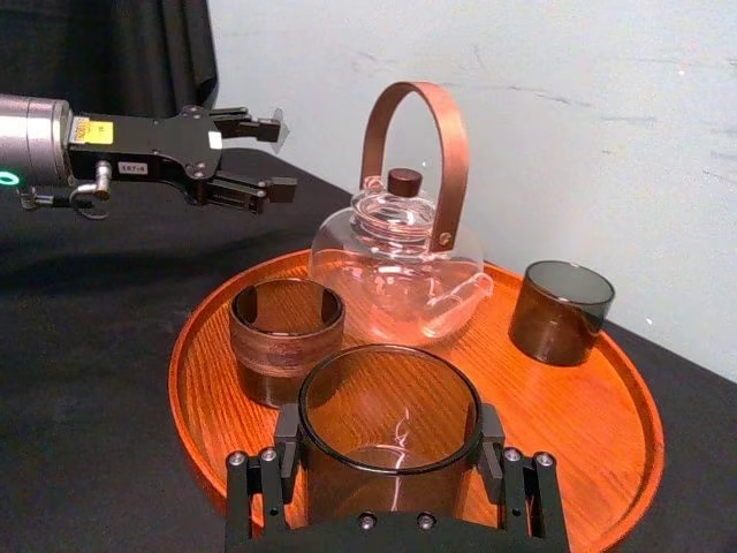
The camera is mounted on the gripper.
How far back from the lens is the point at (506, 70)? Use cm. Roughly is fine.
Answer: About 45 centimeters
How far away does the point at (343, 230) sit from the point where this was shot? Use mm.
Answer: About 347 millimeters
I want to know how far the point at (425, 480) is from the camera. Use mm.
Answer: About 150 millimeters
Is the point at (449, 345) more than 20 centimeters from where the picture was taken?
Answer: Yes
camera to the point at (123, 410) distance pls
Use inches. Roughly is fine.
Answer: About 11 inches
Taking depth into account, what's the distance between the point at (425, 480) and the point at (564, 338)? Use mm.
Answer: About 225 millimeters
